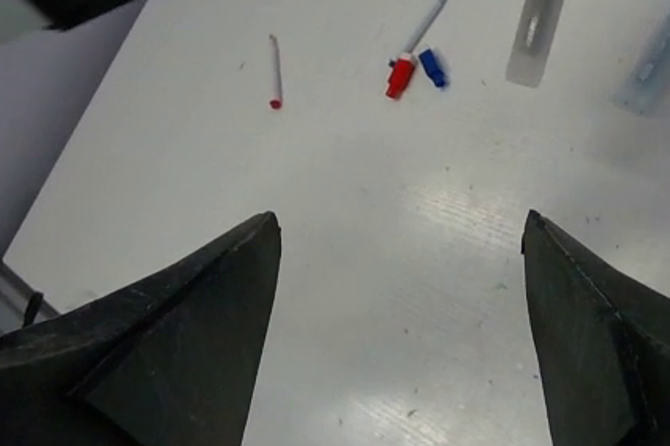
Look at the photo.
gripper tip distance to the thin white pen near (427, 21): 0.423 meters
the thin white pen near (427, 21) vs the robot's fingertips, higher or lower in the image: higher
